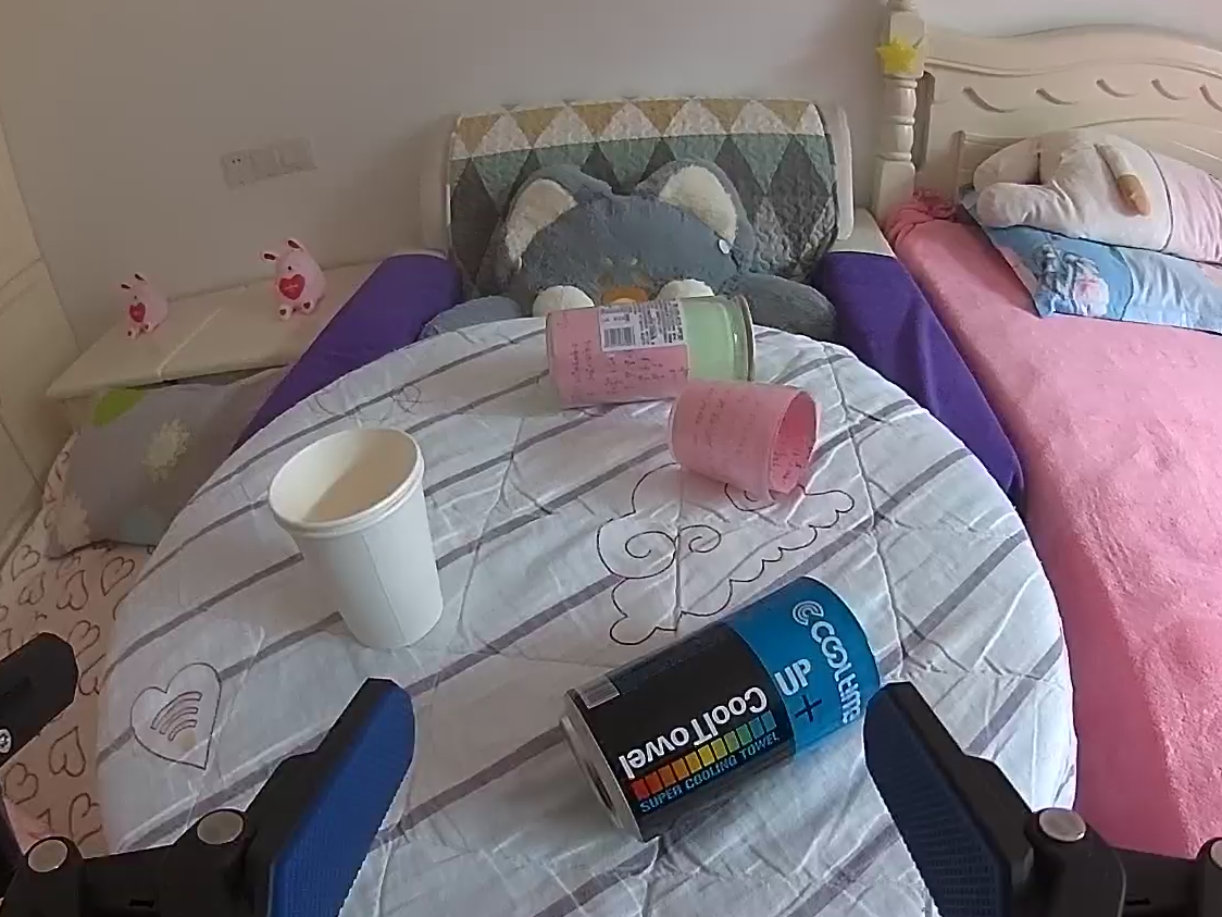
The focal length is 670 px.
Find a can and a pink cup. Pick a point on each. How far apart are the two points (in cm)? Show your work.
Can: pixel (777, 674), depth ~ 23.0 cm
Pink cup: pixel (742, 434), depth ~ 35.7 cm
Difference in the image plane ~ 10.0 cm
Depth difference = 35.7 - 23.0 = 12.7 cm
Straight-line distance = sqrt(difference in the image plane**2 + depth difference**2) = sqrt(10.0**2 + 12.7**2) = 16.2 cm
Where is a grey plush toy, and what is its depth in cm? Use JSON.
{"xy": [572, 243], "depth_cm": 96.3}
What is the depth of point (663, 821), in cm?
22.0
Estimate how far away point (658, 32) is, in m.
1.01
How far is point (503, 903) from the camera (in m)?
0.23
